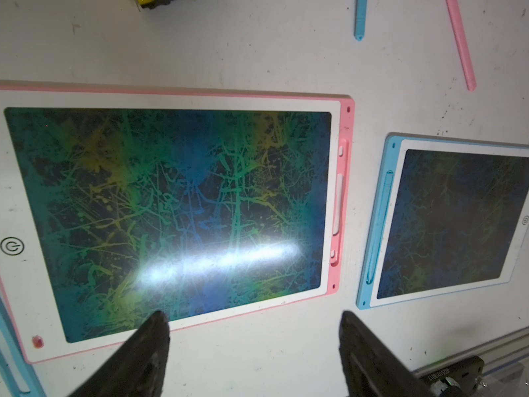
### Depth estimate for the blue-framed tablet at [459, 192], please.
approx. 268 mm

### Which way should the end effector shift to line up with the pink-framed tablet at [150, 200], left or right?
left

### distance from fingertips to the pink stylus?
approx. 318 mm

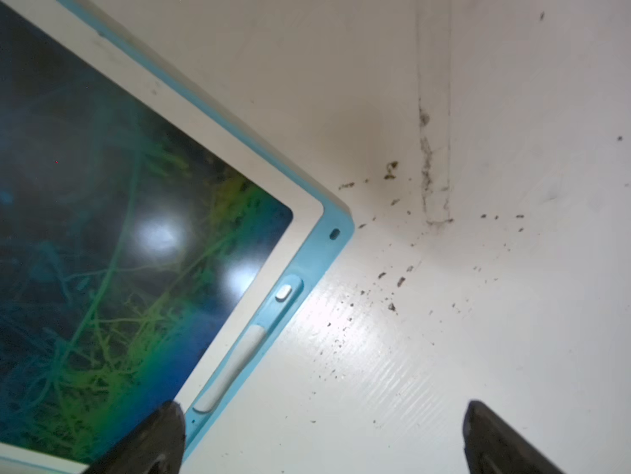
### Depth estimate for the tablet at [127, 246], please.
approx. 110 mm

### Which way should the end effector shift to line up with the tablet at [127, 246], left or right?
left

